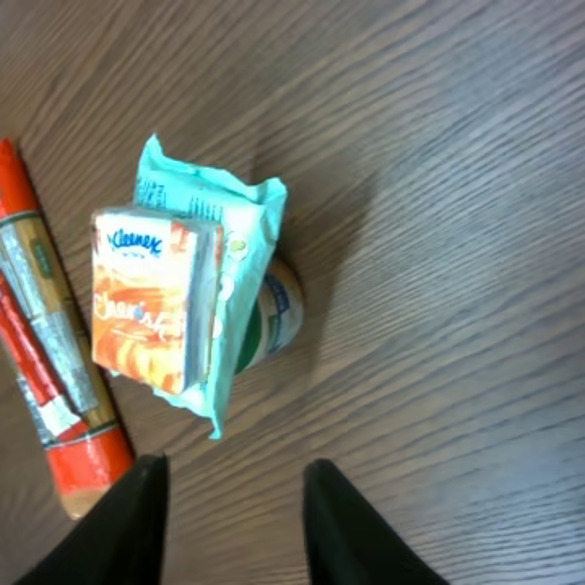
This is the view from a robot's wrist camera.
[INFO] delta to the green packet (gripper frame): left 2 cm, up 2 cm, forward 16 cm
